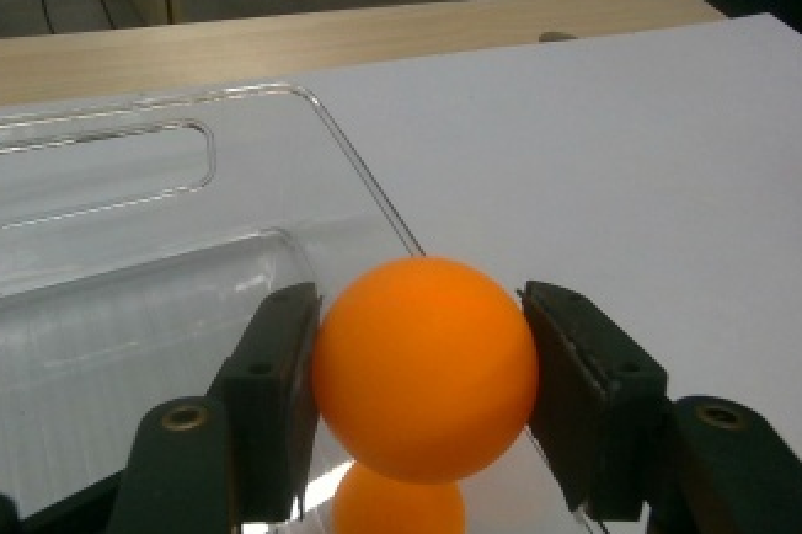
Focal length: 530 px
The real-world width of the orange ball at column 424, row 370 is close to 3.4 cm.
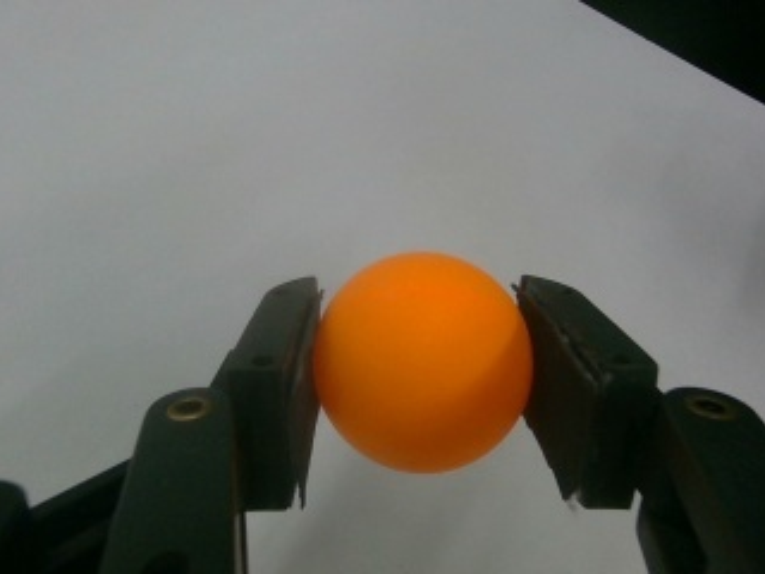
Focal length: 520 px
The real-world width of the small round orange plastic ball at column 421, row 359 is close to 3.4 cm.
